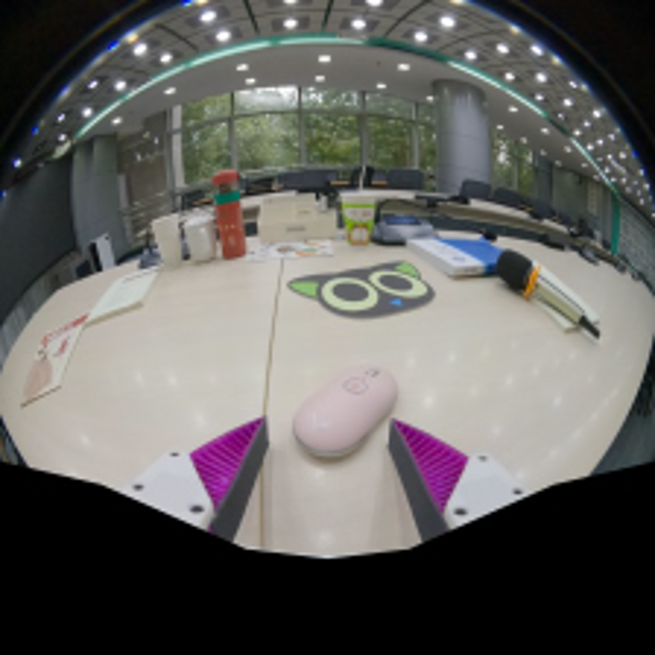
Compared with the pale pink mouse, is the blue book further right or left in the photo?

Right.

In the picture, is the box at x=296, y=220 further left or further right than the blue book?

Left.

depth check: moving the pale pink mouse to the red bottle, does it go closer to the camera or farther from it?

Farther.

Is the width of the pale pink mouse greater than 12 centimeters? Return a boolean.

False

